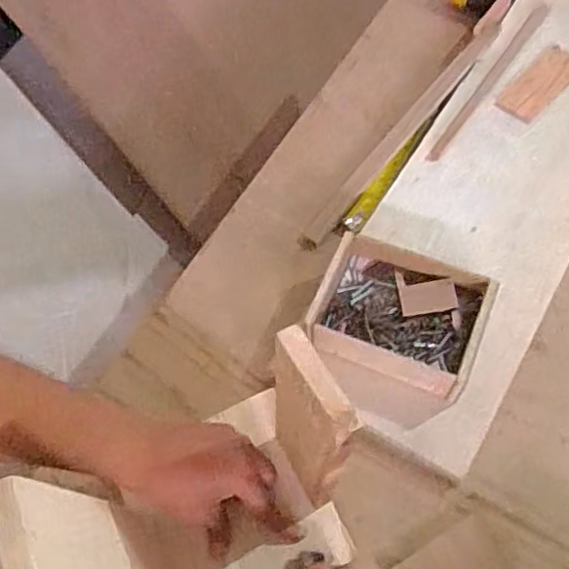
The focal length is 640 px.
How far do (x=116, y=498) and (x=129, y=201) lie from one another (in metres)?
0.697

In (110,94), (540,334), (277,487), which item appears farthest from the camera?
(110,94)

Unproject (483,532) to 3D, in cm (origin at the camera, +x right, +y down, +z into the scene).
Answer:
(16.3, 20.3, 52.6)

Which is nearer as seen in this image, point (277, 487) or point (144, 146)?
point (277, 487)

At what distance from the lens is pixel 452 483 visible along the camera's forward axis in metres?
0.543

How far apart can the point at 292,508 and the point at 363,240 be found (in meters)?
0.248

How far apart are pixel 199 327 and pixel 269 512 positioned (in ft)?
0.631

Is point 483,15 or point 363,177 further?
point 483,15

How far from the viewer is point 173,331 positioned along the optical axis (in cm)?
63.1

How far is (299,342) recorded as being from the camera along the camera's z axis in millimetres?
368

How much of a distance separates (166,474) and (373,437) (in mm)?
183

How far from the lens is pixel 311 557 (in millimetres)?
513

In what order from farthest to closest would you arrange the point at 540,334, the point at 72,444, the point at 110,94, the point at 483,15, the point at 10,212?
the point at 110,94 > the point at 10,212 > the point at 483,15 > the point at 540,334 > the point at 72,444

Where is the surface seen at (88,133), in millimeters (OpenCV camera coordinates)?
(-313, -241, 1027)

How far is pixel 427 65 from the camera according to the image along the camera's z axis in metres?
0.759

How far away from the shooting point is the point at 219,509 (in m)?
0.522

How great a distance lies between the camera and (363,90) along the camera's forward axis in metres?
0.759

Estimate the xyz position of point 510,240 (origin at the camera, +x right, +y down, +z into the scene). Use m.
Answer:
(0.224, -0.044, 0.633)

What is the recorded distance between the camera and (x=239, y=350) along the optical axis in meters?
0.620

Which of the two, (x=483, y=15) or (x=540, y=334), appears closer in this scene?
(x=540, y=334)

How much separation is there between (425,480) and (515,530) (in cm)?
8.0

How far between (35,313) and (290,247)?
53.6 centimetres

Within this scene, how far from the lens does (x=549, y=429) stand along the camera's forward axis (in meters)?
0.565
